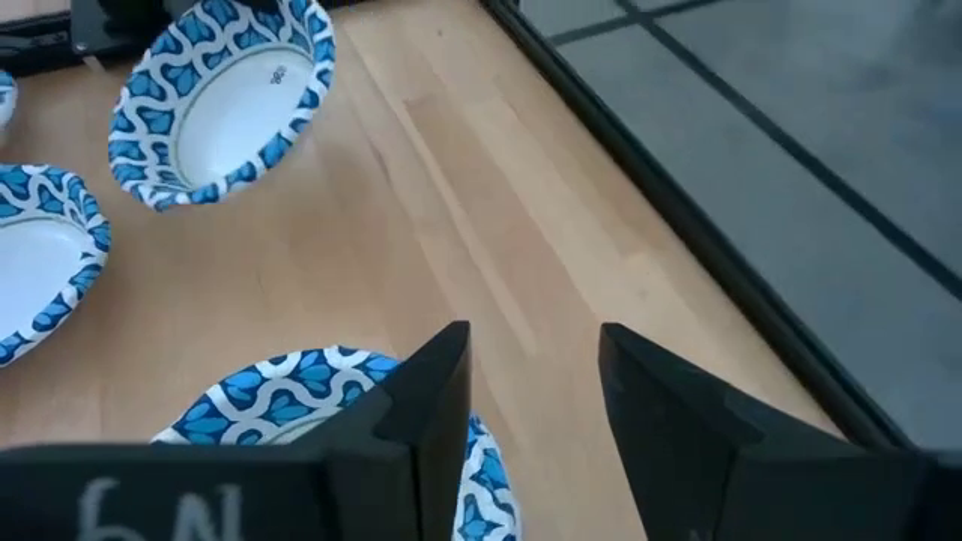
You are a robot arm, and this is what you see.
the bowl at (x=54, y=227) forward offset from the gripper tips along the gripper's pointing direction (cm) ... 27.5
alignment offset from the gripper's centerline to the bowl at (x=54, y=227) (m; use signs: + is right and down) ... (-0.353, 0.047)
